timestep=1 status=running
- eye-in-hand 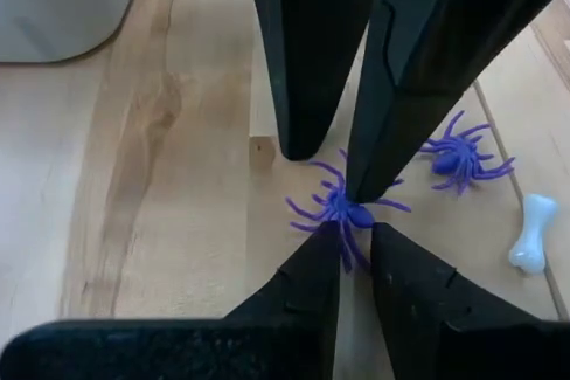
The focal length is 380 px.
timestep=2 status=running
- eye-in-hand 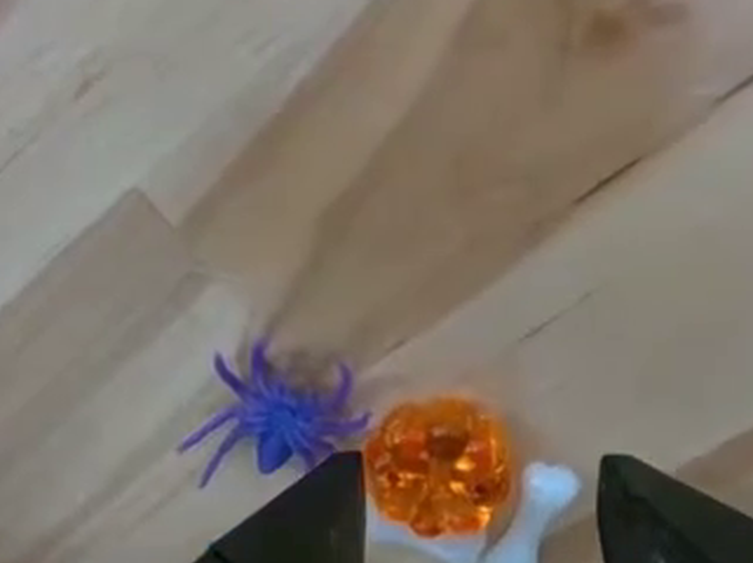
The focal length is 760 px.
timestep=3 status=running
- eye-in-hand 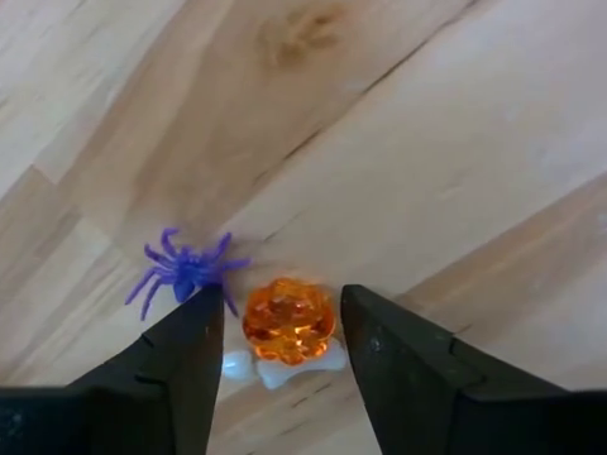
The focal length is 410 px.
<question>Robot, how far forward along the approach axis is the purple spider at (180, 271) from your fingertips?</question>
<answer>0.6 cm</answer>
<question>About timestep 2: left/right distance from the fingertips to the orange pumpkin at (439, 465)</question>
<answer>Left: 0.6 cm</answer>
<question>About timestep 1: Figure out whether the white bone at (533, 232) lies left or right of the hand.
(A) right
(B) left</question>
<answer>(A) right</answer>
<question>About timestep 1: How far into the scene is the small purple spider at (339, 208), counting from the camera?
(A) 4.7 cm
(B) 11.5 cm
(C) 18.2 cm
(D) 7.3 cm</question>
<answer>(B) 11.5 cm</answer>
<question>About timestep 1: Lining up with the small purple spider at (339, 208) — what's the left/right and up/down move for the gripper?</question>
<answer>Left: 0.5 cm, up: 0.6 cm</answer>
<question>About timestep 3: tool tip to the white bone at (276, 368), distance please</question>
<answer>2.3 cm</answer>
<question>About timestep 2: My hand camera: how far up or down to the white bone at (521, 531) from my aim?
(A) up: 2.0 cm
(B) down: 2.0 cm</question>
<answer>(B) down: 2.0 cm</answer>
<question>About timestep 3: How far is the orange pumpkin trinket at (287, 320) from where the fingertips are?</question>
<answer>0.5 cm</answer>
